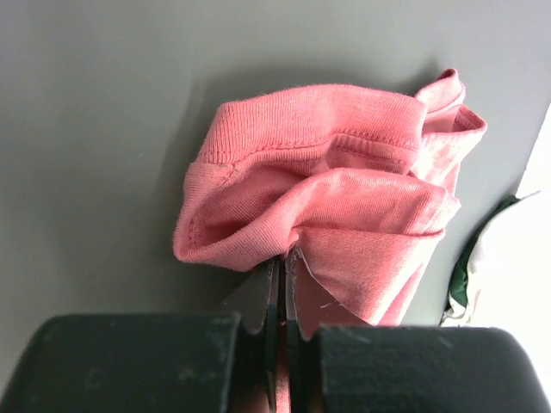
Measured in 3D, the distance from the surface at (348, 99) to the surface at (15, 239) is 11 cm.
In this image, the depth of the surface at (508, 50) is roughly 27 cm.
The surface at (448, 277) lies at roughly 41 cm from the camera.
From the surface at (308, 105) to the surface at (508, 50) it is 25 cm.
The distance between the camera and the surface at (348, 99) comes out to 12 cm.
Of the surface at (308, 105) and the surface at (171, 40), the one with the larger depth is the surface at (308, 105).
Looking through the camera, the surface at (441, 287) is about 40 cm away.
